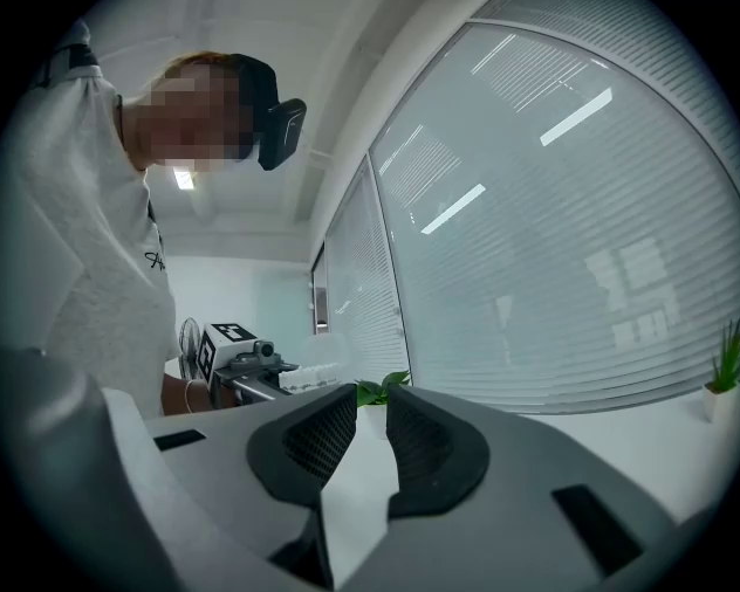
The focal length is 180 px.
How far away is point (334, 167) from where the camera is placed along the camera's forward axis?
69.70 inches

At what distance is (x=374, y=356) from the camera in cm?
90.5

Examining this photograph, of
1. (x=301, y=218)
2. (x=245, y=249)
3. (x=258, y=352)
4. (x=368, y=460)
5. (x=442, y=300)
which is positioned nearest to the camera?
(x=258, y=352)

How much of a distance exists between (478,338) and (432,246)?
1.116 feet

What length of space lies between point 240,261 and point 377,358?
2.536m

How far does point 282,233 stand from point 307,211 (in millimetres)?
570

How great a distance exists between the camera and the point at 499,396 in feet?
1.186

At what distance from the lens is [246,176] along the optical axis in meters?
1.968

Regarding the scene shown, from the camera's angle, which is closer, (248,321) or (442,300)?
(442,300)

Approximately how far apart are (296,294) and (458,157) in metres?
2.454

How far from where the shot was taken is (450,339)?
51.7cm

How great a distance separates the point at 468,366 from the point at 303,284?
8.151 ft

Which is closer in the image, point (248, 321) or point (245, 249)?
point (248, 321)

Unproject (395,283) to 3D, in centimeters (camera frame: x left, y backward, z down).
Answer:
(-10.9, -75.8, -5.3)

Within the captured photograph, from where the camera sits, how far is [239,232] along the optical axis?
238.7cm

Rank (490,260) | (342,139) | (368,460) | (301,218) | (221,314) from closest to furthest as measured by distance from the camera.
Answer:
(368,460) < (490,260) < (342,139) < (221,314) < (301,218)

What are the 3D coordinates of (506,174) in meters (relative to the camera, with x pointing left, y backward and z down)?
(-0.359, -0.342, -0.322)

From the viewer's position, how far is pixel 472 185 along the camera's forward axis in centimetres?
43.7

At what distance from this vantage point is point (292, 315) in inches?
92.07

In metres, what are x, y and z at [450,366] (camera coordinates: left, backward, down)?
(-0.253, -0.508, 0.225)

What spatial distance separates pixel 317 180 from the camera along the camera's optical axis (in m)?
2.322

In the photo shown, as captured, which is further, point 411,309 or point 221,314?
point 221,314

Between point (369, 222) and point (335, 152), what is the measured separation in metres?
1.573
